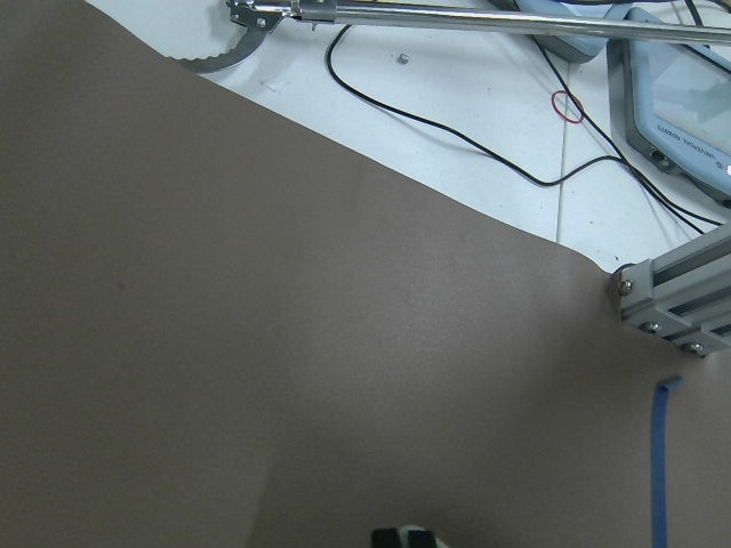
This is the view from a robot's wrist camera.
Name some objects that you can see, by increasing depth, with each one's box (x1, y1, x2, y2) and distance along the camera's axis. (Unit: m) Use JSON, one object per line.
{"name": "blue tape strip", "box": [651, 377, 682, 548], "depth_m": 0.300}
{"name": "small metal nut", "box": [640, 322, 661, 333], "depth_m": 0.304}

